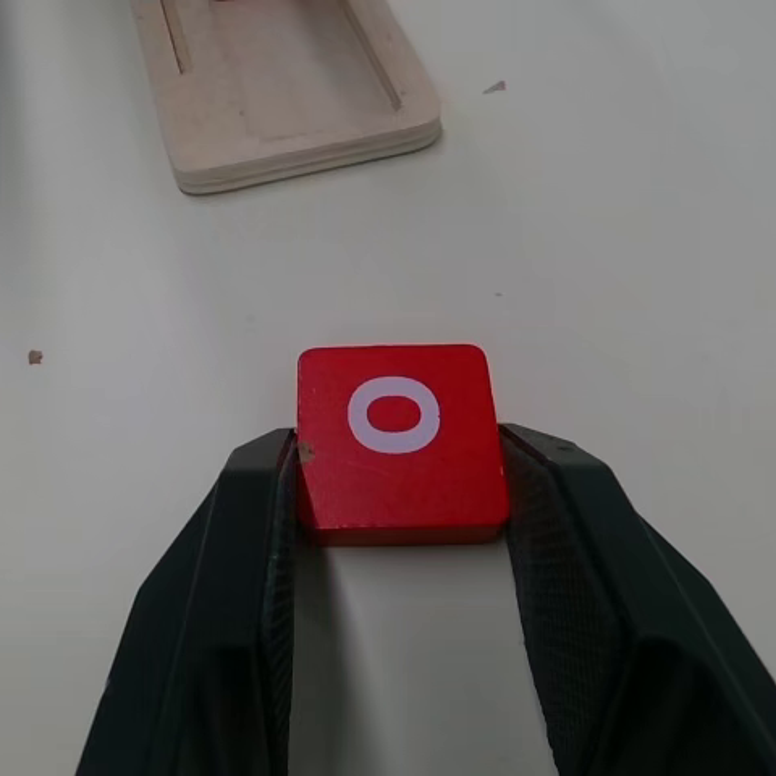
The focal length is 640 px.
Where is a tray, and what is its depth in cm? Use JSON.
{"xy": [285, 91], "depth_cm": 15.0}
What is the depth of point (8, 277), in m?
0.13
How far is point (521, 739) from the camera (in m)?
0.09
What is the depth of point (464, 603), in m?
0.10
